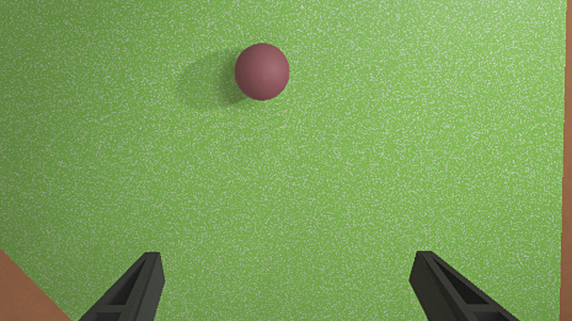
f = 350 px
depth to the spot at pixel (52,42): 34.5 centimetres
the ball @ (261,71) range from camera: 32.9 centimetres
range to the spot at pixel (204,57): 37.0 centimetres
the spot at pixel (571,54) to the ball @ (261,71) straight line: 116.9 centimetres
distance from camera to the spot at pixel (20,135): 38.7 centimetres
